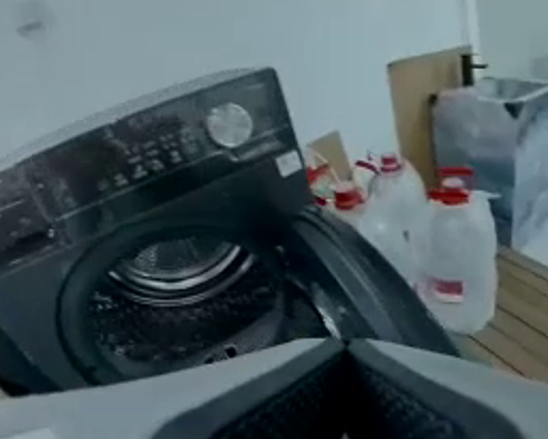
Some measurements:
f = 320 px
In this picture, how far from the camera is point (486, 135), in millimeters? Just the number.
1164
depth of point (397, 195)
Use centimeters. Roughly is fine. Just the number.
100
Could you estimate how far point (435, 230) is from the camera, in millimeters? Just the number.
832
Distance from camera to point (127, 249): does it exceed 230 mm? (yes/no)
yes
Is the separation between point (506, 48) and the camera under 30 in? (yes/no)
no
